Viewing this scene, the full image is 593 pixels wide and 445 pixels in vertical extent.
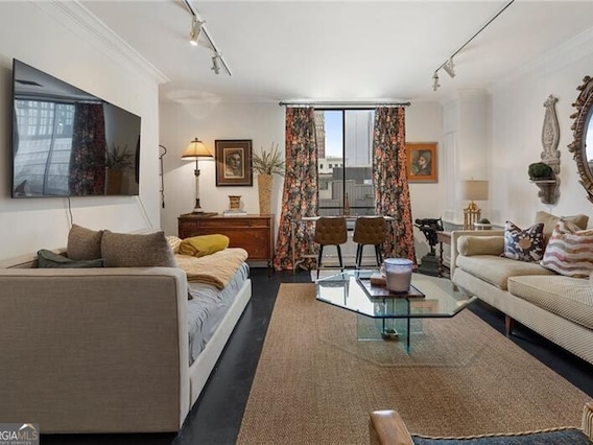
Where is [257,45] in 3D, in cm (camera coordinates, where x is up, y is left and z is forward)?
(171, 38, 379)

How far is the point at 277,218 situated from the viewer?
20.2ft

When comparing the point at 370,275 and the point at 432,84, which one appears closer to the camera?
the point at 370,275

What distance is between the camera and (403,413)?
1.99 meters

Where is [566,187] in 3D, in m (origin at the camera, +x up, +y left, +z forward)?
(0.36, -2.79, 3.97)

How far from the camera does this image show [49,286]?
70.6 inches

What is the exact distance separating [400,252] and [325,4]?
3932 mm

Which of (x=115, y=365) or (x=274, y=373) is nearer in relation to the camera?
(x=115, y=365)

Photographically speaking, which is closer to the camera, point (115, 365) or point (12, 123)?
point (115, 365)

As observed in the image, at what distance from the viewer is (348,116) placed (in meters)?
6.24

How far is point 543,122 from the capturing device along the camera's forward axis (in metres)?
4.29

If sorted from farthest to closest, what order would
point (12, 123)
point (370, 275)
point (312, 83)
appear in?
1. point (312, 83)
2. point (370, 275)
3. point (12, 123)

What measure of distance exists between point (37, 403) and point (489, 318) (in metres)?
3.45

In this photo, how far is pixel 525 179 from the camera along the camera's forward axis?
4685 mm

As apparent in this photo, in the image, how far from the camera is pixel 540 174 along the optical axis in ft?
13.4

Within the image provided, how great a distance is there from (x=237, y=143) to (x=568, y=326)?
4.86 metres

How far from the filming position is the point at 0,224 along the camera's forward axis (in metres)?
2.39

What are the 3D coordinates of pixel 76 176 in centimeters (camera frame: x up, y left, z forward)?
(35, 167, 302)

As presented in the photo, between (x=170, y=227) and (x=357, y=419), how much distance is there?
491 centimetres

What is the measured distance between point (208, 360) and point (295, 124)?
4272mm

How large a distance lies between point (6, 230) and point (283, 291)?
2.80 meters

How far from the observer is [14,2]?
252 centimetres

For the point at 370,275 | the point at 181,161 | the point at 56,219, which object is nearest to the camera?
the point at 56,219
